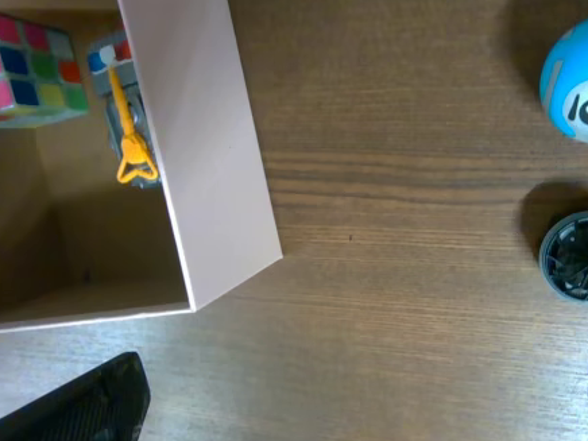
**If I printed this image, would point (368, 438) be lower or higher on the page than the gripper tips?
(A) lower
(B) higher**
(A) lower

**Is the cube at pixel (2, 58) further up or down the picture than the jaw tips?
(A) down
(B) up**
(B) up

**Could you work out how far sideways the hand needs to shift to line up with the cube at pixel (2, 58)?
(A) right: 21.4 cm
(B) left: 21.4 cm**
(B) left: 21.4 cm

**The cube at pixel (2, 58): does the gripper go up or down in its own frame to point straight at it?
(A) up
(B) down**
(A) up

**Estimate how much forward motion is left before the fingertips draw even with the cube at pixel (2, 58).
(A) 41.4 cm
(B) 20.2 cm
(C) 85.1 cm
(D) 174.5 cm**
(B) 20.2 cm

